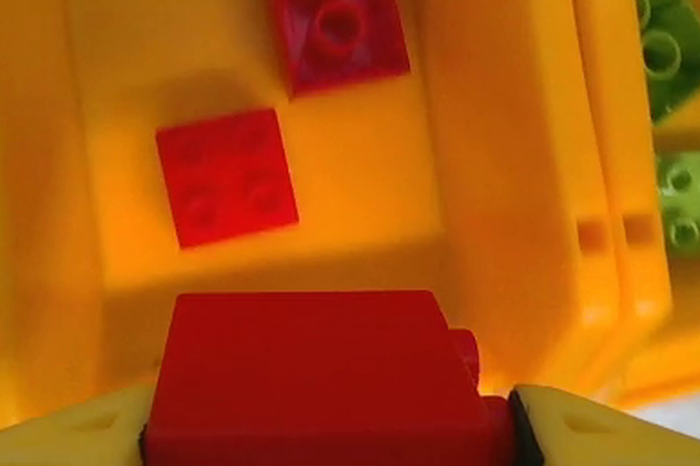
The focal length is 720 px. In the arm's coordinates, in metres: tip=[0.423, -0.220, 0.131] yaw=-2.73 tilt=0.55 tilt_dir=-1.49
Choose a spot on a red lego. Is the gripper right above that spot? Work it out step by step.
Red lego: pixel (307, 437)
Spot straight below the gripper: (340, 422)
Gap right in the image ~ -0.007 m
Gap up in the image ~ 0.003 m
Image right, in the arm's axes = (cos(yaw), sin(yaw)) = (cos(-2.73), sin(-2.73)) = (-0.916, -0.400)
Image up, in the arm's axes = (-sin(yaw), cos(yaw)) = (0.400, -0.916)
Move = gap right * image right + gap up * image up = -0.007 * (-0.916, -0.400) + 0.003 * (0.400, -0.916) = (0.008, 0.000) m
New position = tip + move = (0.423, -0.220) + (0.008, 0.000) = (0.431, -0.220) m
Distance to move = sqrt(0.008**2 + 0.000**2) = 0.008 m
Lined up (within 0.02 m)? 0.008 < 0.02, so yes
